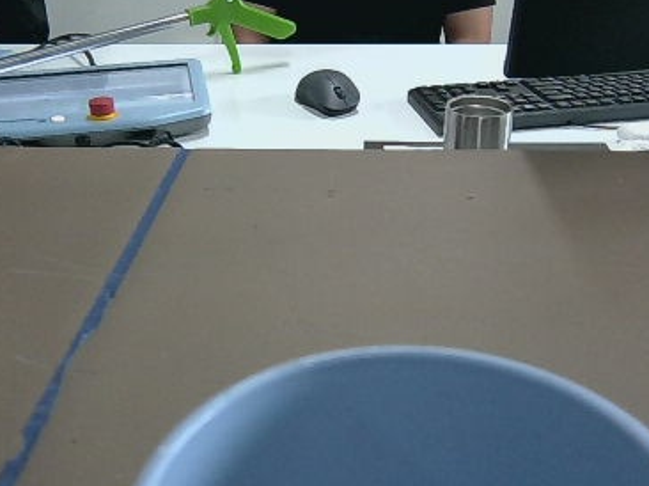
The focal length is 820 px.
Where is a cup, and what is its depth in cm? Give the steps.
Location: (476, 119)
Opposite edges: (443, 120), (511, 123)
Size in pixels = sqrt((511 - 443)**2 + (123 - 120)**2) = 68 px
Real size ~ 5.6 cm
Distance = focal length * real size / size in pixels = 820 * 5.6 / 68 = 67.5 cm
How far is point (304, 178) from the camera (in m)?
0.620
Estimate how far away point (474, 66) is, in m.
1.209
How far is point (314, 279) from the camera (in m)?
0.490
